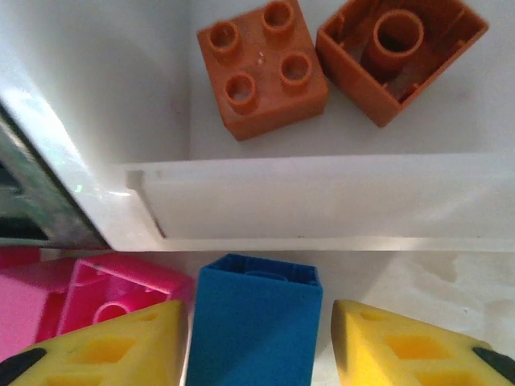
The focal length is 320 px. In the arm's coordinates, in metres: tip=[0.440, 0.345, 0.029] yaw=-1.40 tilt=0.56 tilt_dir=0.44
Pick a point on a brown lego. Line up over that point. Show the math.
Brown lego: pixel (269, 84)
Going straight down, the gripper lands at: (259, 315)
Error right in the picture: about 0.004 m
Error up in the picture: about 0.066 m
Picture right, in the arm's axes = (cos(yaw), sin(yaw)) = (cos(-1.40), sin(-1.40)) = (0.170, -0.985)
Picture up, in the arm's axes = (-sin(yaw), cos(yaw)) = (0.985, 0.170)
Move = error right * picture right + error up * picture up = 0.004 * (0.170, -0.985) + 0.066 * (0.985, 0.170) = (0.066, 0.007) m
New position = tip + move = (0.440, 0.345) + (0.066, 0.007) = (0.506, 0.352) m
Distance to move = sqrt(0.066^2 + 0.007^2) = 0.066 m
Lined up before the move (within 0.02 m)? 0.066 >= 0.02, so no
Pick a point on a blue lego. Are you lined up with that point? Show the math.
Blue lego: pixel (258, 305)
Going straight down, the gripper lands at: (259, 315)
Error right in the picture: about 0.002 m
Error up in the picture: about 0.007 m
Picture right, in the arm's axes = (cos(yaw), sin(yaw)) = (cos(-1.40), sin(-1.40)) = (0.170, -0.985)
Picture up, in the arm's axes = (-sin(yaw), cos(yaw)) = (0.985, 0.170)
Move = error right * picture right + error up * picture up = 0.002 * (0.170, -0.985) + 0.007 * (0.985, 0.170) = (0.007, -0.001) m
New position = tip + move = (0.440, 0.345) + (0.007, -0.001) = (0.447, 0.344) m
Distance to move = sqrt(0.007^2 + (-0.001)^2) = 0.007 m
Lined up (within 0.02 m)? 0.007 < 0.02, so yes
